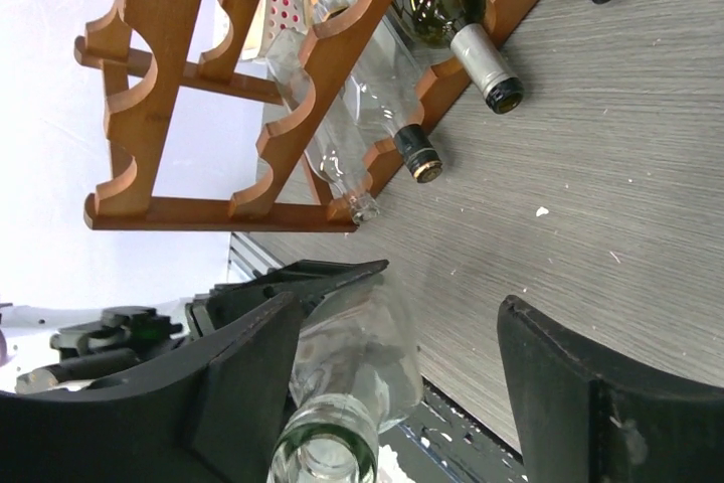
[INFO] distance from fingertips to the wine rack seen at (124, 206) (m): 0.317
[INFO] distance from fingertips to the wine bottle seen at (440, 22) (m): 0.277
